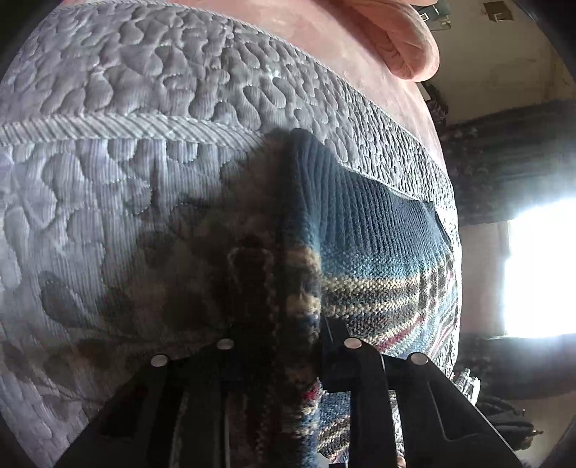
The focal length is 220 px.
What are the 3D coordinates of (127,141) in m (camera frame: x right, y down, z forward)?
(-0.082, -0.052, 0.080)

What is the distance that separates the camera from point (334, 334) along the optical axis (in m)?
0.093

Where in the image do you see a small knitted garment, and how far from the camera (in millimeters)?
(377, 252), 182 millimeters

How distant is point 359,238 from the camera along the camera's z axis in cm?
17.2

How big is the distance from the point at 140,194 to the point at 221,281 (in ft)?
0.200

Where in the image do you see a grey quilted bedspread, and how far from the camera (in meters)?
(108, 179), 0.075 meters

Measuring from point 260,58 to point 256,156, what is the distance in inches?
4.16

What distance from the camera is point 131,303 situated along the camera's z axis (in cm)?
8.0

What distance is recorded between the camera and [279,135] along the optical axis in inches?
5.68

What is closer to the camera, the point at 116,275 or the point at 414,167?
the point at 116,275

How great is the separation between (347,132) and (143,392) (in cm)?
25.6

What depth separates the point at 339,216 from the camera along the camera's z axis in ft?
0.536

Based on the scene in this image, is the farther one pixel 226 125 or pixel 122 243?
pixel 226 125

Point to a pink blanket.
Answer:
[396, 35]

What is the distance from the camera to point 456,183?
5.966 ft

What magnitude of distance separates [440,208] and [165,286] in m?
0.559

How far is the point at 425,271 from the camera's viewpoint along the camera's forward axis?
24.8 centimetres

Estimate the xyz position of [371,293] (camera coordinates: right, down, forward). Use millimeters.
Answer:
(67, 39, 166)

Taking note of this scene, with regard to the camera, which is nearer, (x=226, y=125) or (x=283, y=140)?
(x=226, y=125)

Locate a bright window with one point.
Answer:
[540, 269]

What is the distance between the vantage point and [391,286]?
185 mm
